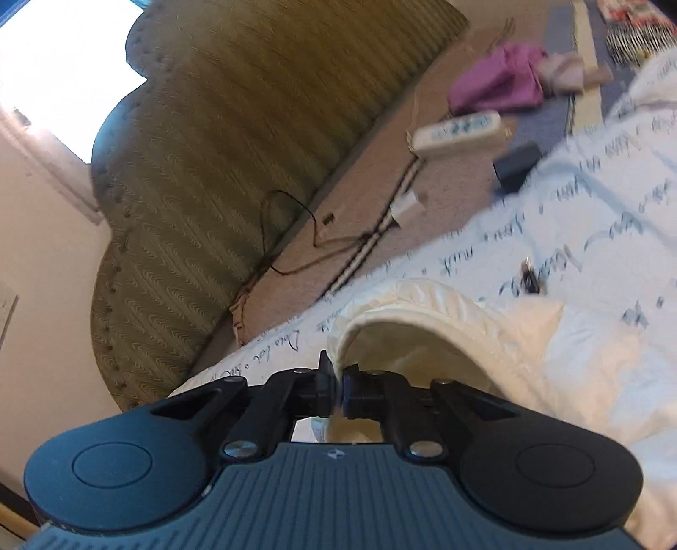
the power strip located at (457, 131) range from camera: 447 mm
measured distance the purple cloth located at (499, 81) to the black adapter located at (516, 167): 258 mm
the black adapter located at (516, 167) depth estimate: 300 mm
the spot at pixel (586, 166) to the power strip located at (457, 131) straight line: 294 mm
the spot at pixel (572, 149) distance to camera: 215 mm
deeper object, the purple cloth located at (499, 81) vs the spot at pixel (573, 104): the purple cloth located at (499, 81)
